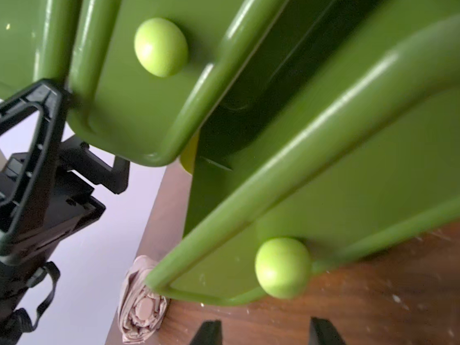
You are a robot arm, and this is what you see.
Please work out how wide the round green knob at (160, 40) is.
2.4 cm

